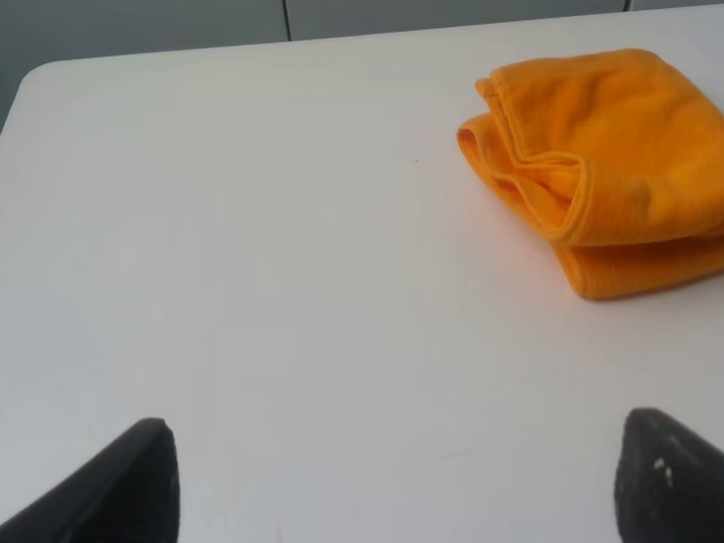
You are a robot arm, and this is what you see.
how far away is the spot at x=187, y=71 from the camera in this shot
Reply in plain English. Along the camera's viewing axis, the spot at x=187, y=71 is 0.628m out.
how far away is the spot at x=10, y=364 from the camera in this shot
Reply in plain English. Along the camera's viewing axis, the spot at x=10, y=364 is 0.438m out.
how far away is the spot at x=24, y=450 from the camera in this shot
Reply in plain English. Along the camera's viewing axis, the spot at x=24, y=450 is 0.400m out.
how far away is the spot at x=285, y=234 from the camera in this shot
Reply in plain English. Along the camera's viewing axis, the spot at x=285, y=234 is 0.500m out.
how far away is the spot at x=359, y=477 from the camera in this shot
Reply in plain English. Along the camera's viewing axis, the spot at x=359, y=477 is 0.384m out.
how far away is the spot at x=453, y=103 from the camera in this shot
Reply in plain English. Along the camera's viewing axis, the spot at x=453, y=103 is 0.587m out.
